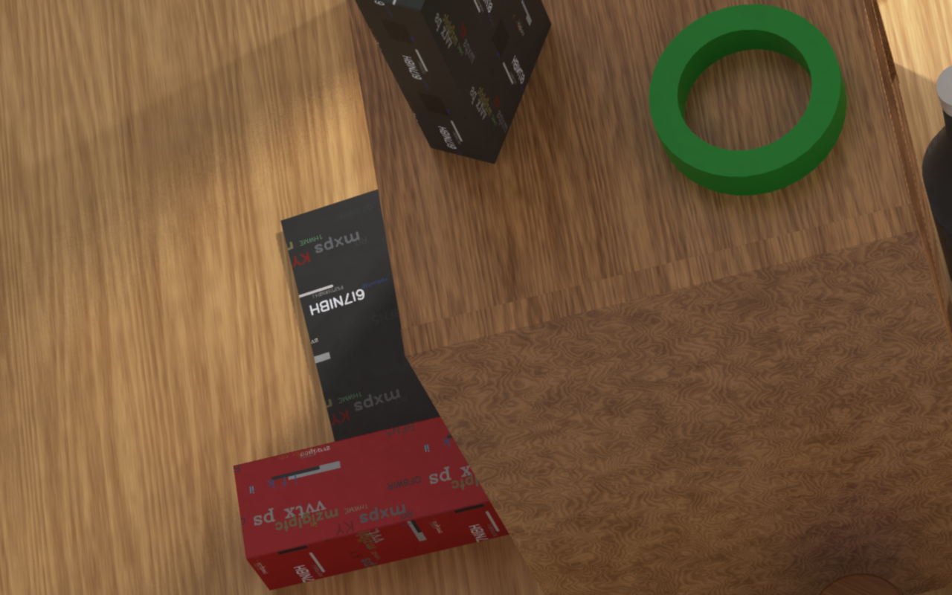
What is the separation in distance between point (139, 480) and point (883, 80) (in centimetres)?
64.1

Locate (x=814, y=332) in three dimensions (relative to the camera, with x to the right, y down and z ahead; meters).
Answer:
(0.194, 0.020, 2.339)

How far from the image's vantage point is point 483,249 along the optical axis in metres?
2.299

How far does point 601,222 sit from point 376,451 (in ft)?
1.751

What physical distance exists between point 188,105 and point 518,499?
24.95 inches

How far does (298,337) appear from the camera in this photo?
290.5cm

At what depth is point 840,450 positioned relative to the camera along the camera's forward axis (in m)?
2.492

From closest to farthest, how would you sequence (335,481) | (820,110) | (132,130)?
(820,110) → (335,481) → (132,130)

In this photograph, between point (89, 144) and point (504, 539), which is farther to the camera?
point (89, 144)

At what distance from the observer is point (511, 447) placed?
7.913ft

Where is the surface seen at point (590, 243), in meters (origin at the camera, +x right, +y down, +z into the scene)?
(0.064, -0.030, 2.286)

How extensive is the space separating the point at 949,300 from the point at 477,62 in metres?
0.636

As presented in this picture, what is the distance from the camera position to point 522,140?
2.323m

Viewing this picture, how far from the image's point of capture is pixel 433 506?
2.757 m

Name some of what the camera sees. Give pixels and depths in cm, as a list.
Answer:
- box (361, 504): 277.0 cm

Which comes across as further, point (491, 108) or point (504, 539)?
point (504, 539)

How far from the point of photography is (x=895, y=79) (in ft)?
9.404

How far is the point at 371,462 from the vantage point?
2.781 metres
